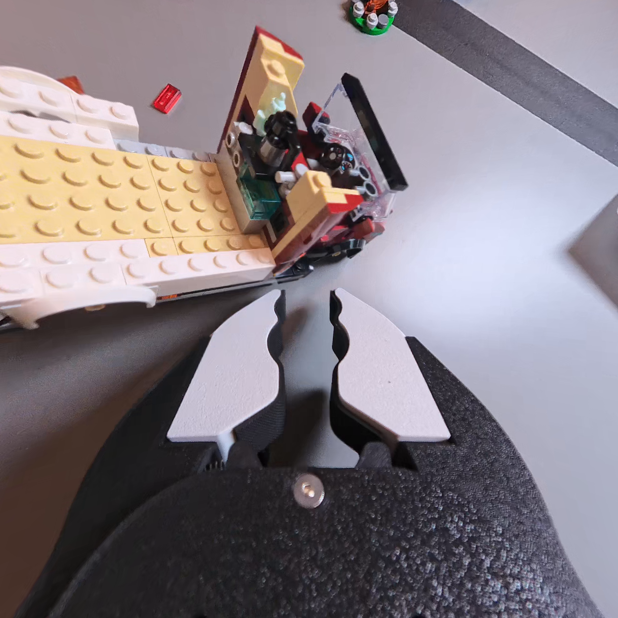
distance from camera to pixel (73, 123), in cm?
~7.8 cm

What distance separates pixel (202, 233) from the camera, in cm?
~9.0 cm

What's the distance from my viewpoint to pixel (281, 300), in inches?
~4.6 in

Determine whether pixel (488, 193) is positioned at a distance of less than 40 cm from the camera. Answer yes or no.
yes

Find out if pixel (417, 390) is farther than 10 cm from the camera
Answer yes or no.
no

